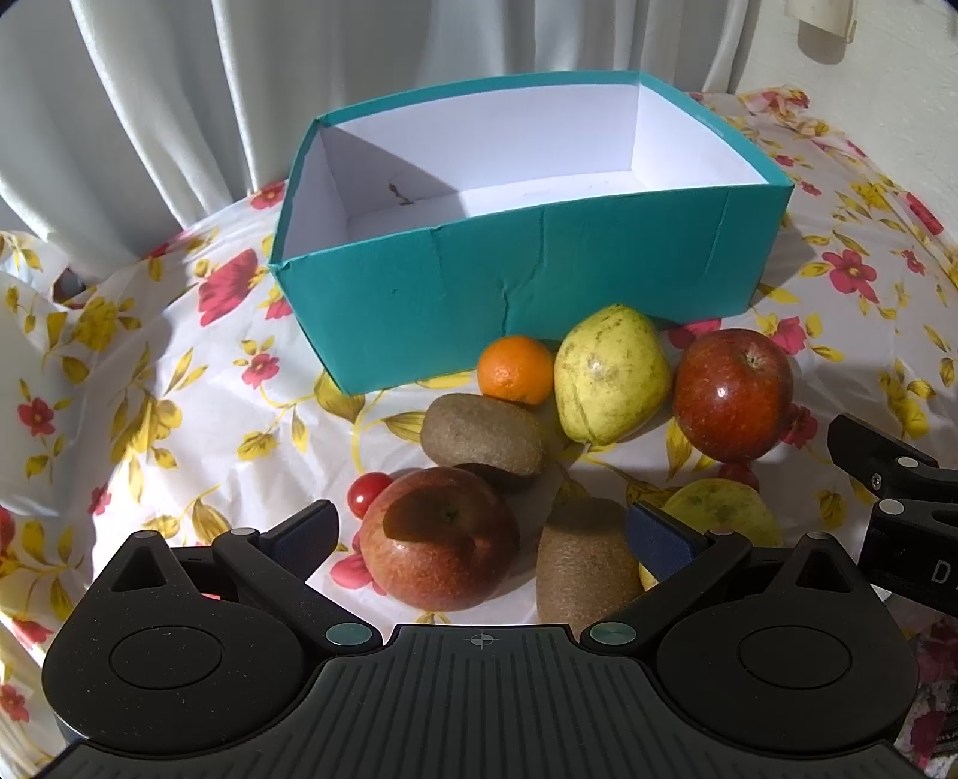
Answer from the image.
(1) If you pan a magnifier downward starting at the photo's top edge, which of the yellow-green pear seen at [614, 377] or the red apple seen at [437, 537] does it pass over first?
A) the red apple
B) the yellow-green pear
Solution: B)
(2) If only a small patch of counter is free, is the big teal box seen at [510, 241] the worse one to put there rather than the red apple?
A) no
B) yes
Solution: B)
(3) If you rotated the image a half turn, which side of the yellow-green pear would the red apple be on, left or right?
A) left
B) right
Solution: B)
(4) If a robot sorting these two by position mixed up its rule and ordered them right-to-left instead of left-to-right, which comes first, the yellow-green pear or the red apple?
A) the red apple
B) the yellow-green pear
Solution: B)
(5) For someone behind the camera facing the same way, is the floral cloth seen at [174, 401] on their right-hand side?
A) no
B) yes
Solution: A)
